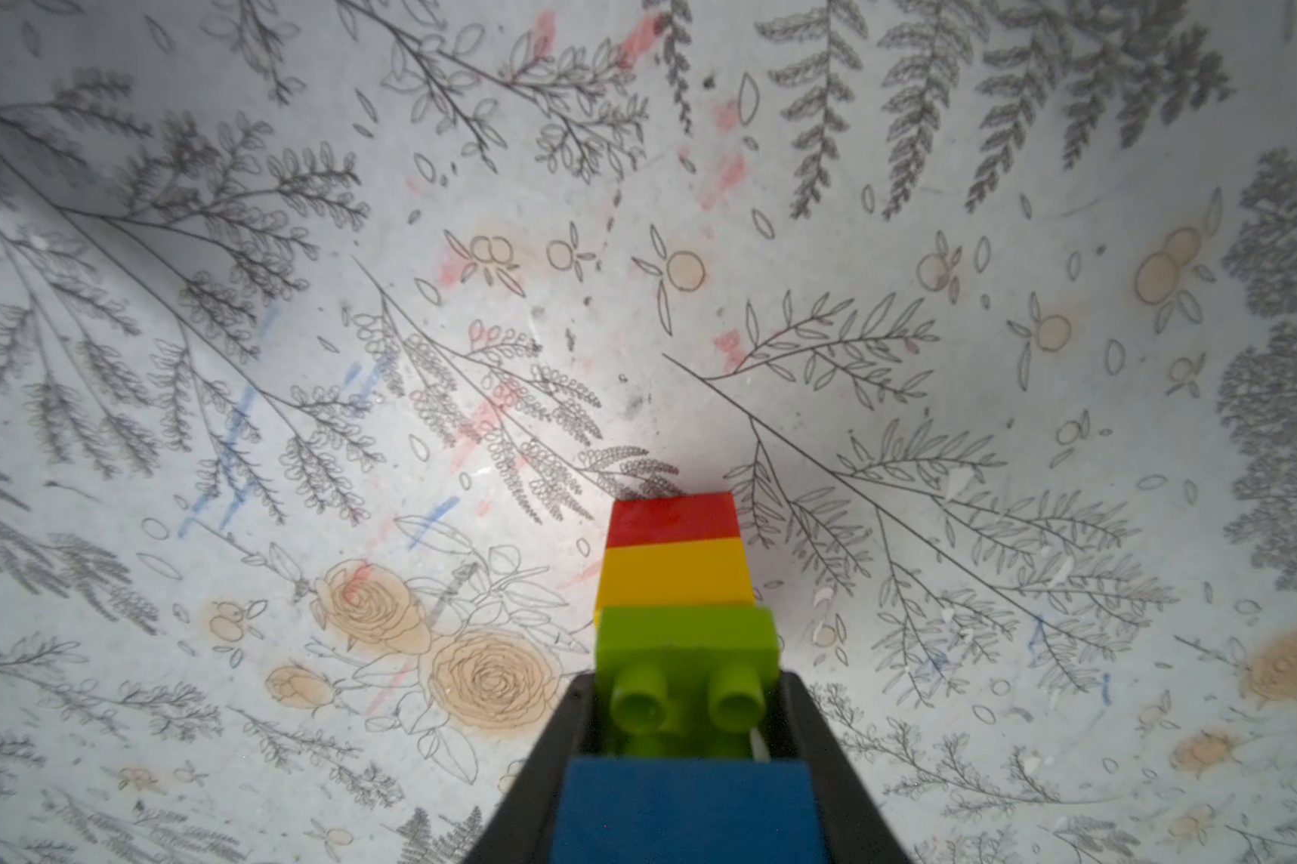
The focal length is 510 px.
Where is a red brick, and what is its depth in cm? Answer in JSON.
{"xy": [670, 519], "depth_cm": 12.4}
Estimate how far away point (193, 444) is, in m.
0.124
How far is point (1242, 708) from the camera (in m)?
0.168
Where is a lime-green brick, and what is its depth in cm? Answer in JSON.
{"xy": [685, 636], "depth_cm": 8.8}
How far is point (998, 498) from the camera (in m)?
0.136
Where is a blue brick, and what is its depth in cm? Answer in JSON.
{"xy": [685, 806], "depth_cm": 6.4}
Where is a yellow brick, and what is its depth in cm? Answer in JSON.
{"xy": [674, 578], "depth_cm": 10.5}
